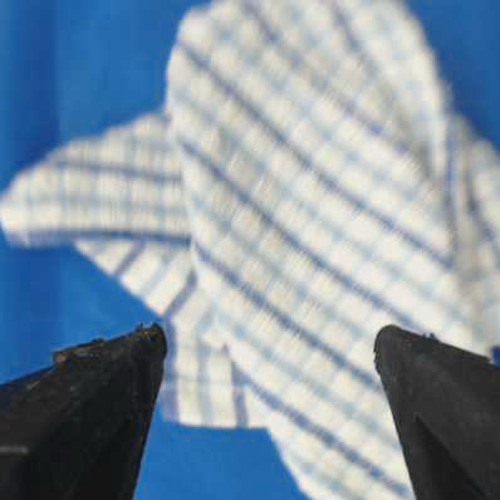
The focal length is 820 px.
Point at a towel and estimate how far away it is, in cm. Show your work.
Location: (305, 201)
Opposite edges: (165, 416), (470, 127)
Span in the image = √((470 - 165)² + (416 - 127)²) = 420 px
Real span ≈ 17.4 cm
Depth = focal length × real span / span in the image = 820 × 17.4 / 420 = 34.0 cm
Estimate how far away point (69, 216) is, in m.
0.329
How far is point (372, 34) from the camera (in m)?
0.335
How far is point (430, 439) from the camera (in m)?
0.132
